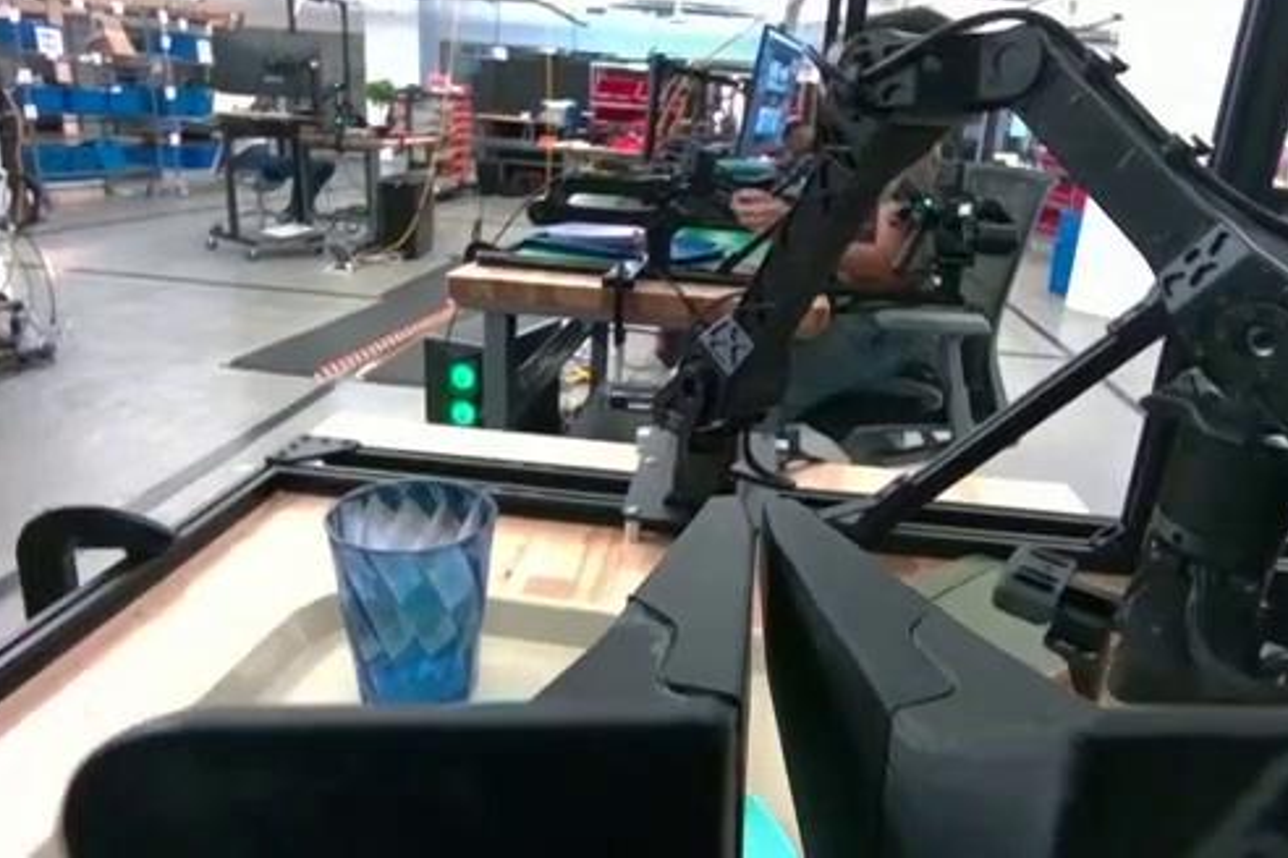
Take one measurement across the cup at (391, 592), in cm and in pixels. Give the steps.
Actual size ~ 7.5 cm
Edges: (339, 592), (485, 592)
Size in pixels = 485 - 339 = 146 px
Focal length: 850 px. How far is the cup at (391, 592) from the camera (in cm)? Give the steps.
Distance = focal length * actual size / size in pixels = 850 * 7.5 / 146 = 43.7 cm
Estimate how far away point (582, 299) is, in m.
1.69
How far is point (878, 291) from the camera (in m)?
1.70
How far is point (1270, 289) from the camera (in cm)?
38.7
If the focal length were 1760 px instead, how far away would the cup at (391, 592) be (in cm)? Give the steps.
Distance = focal length * actual size / size in pixels = 1760 * 7.5 / 146 = 90.4 cm
